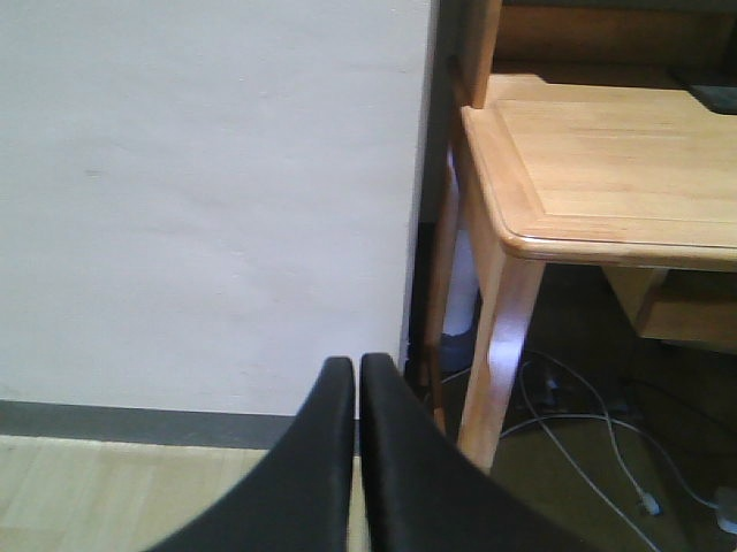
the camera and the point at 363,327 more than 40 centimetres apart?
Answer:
Yes.
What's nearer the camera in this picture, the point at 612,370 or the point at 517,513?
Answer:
The point at 517,513.
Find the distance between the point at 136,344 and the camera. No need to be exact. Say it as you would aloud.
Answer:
One hundred two centimetres.
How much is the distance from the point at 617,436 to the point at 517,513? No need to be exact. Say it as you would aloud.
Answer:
One hundred thirty-six centimetres.
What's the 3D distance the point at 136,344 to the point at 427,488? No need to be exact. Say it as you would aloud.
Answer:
One hundred three centimetres.
